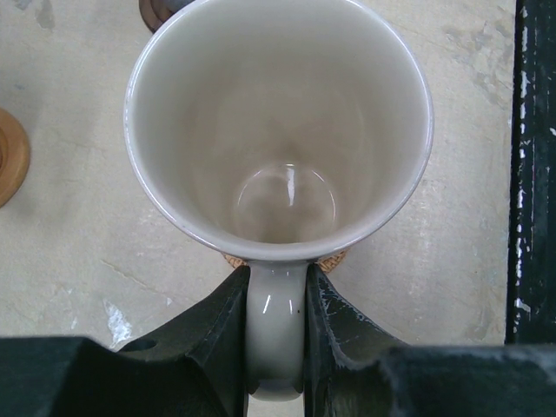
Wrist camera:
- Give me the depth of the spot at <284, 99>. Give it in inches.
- 6.2 inches
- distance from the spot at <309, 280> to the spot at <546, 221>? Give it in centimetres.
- 21.8 centimetres
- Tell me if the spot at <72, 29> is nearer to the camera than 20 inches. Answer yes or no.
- yes
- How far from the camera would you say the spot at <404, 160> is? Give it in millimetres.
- 115 millimetres
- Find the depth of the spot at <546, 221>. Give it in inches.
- 9.8 inches
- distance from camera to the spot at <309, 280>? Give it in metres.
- 0.123 metres
